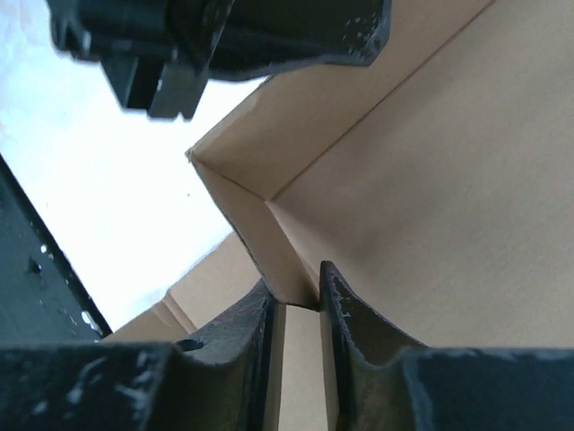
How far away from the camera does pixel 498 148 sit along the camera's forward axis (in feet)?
0.521

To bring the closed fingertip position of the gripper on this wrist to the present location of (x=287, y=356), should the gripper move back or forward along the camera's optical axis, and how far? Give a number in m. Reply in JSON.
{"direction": "forward", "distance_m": 0.034}

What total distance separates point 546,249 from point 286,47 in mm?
134

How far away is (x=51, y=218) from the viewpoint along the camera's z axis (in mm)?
220

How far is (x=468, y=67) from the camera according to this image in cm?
16.3

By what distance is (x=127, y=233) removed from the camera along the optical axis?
0.680 feet

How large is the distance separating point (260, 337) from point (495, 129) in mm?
137

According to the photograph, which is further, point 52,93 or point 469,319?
point 52,93

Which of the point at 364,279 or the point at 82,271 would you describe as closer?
the point at 364,279

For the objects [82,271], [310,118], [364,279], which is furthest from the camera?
[82,271]

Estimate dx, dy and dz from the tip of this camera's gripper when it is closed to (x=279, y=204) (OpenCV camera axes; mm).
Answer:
(-10, -27, 35)

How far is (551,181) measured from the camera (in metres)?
0.153

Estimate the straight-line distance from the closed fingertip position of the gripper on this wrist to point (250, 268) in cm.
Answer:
4.7

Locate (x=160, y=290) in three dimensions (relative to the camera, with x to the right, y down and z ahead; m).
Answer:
(-0.064, 0.038, 0.201)

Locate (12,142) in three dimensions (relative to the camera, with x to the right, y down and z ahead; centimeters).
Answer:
(-15.5, -4.1, 22.8)

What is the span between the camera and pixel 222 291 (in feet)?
0.629

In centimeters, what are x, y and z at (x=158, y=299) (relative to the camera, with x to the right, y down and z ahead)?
(-6.5, 4.3, 20.2)

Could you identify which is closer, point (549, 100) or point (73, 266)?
point (549, 100)

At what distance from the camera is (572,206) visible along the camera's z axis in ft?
0.493

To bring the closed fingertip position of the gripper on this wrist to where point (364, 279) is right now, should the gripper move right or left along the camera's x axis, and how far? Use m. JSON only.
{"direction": "right", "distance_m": 0.029}

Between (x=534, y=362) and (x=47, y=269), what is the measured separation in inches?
9.50

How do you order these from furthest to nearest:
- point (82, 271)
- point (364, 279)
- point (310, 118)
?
point (82, 271), point (364, 279), point (310, 118)

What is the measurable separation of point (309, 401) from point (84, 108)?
0.191m

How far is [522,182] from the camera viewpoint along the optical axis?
0.511ft

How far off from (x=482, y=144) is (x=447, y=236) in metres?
0.042

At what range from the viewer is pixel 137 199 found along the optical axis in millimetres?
206

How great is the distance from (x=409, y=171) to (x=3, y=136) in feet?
0.739
